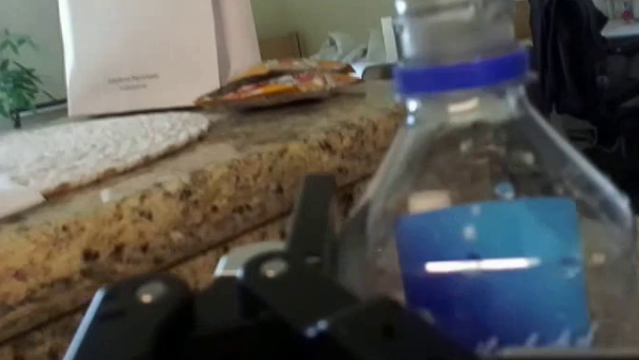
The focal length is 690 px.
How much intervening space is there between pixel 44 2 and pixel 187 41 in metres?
3.99

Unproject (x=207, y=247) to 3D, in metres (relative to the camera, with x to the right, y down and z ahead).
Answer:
(-0.051, 0.031, 0.331)

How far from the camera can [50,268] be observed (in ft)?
0.89

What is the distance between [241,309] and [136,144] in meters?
0.32

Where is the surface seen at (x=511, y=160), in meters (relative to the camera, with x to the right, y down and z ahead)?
(0.034, -0.003, 0.118)

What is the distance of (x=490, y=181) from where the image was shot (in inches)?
4.61

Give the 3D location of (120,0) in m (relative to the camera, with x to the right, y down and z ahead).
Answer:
(-0.185, -0.170, 0.666)

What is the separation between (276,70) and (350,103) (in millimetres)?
88

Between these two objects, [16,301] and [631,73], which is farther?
[631,73]

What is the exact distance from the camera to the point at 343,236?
0.458ft

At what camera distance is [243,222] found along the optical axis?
34.3 cm

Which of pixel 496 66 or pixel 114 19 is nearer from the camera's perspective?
pixel 496 66

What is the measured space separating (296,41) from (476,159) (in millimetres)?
5230

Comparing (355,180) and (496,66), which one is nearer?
(496,66)

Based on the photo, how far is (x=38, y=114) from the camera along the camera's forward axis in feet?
12.35

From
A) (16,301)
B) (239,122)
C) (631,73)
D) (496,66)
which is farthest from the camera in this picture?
(631,73)

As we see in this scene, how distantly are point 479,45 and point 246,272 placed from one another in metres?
0.06

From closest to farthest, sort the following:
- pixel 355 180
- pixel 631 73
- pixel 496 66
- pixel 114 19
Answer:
1. pixel 496 66
2. pixel 355 180
3. pixel 114 19
4. pixel 631 73

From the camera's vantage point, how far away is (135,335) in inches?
4.04

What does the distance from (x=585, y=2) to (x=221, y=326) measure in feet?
9.82

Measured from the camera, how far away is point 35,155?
457 mm

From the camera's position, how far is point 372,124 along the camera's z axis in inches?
16.27

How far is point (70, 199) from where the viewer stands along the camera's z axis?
317 mm
